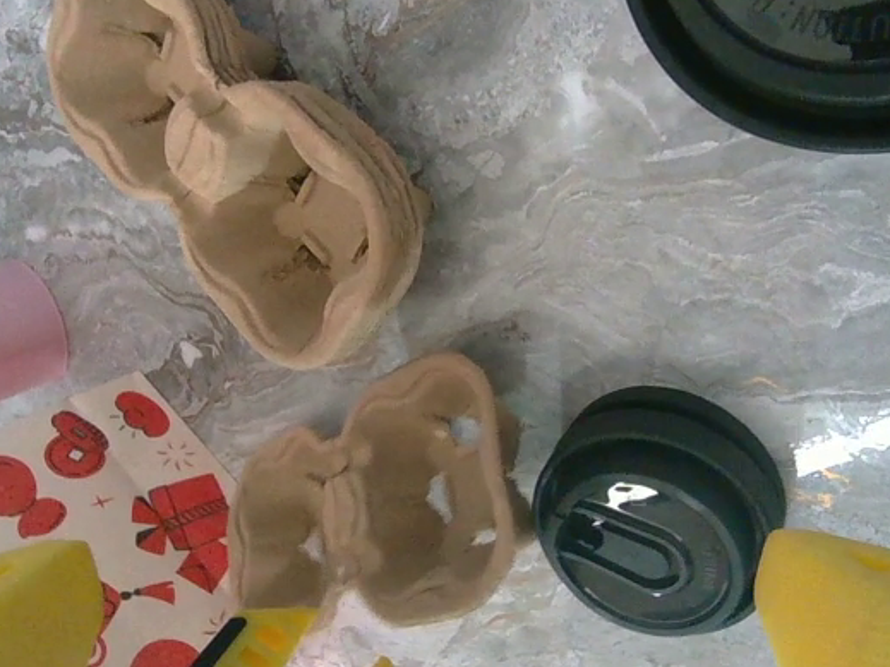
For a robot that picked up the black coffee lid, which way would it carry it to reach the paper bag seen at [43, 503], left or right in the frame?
left

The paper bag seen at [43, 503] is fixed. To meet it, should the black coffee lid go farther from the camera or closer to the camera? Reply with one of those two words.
farther

